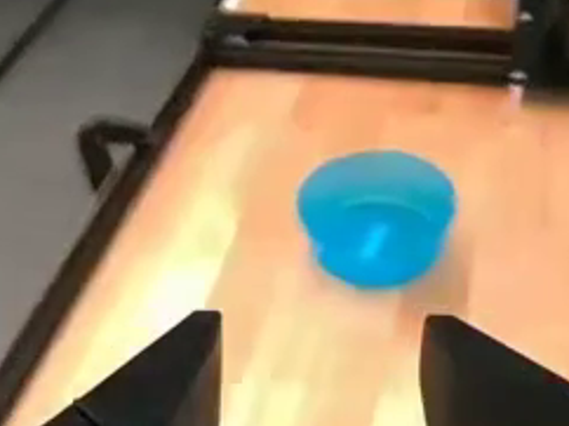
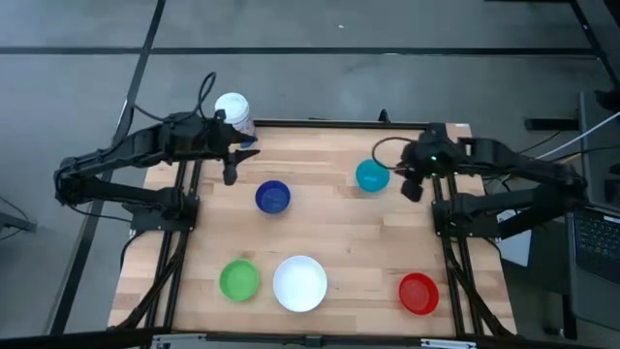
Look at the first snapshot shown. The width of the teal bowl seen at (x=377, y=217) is 0.11 m.
